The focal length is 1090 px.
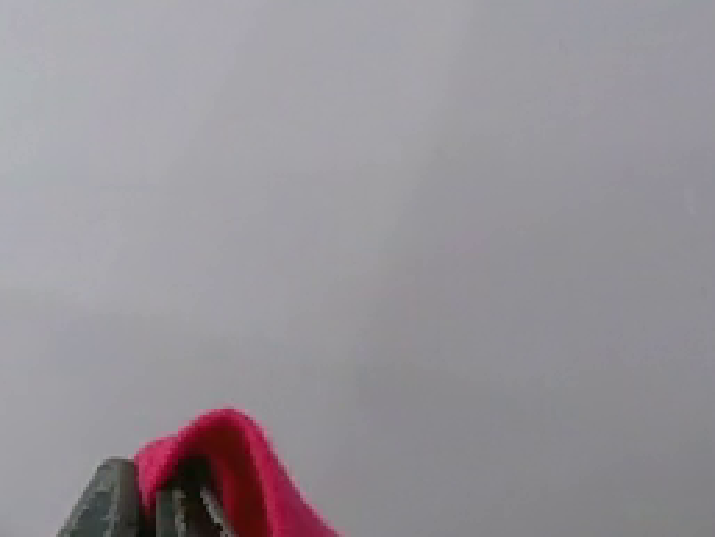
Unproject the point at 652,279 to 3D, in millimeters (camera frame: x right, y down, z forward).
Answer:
(215, 10, 859)

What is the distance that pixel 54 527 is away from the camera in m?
1.059

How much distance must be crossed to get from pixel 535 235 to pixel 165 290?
309 millimetres

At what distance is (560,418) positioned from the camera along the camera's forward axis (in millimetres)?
915

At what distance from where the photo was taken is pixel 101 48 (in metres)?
0.856

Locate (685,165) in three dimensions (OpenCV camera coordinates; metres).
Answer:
(0.228, -0.071, 0.823)

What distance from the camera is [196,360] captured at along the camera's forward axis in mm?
953

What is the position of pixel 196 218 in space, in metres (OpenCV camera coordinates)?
(-0.135, -0.041, 0.900)

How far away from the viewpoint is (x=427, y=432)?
0.942 m

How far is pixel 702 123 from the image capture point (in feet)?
2.658

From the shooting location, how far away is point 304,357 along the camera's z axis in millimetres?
933

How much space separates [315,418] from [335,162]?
0.233 meters

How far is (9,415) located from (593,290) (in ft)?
1.791

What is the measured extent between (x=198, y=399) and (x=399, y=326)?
0.646ft

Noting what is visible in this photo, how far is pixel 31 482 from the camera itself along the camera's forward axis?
41.00 inches

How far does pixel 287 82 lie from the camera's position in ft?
2.771
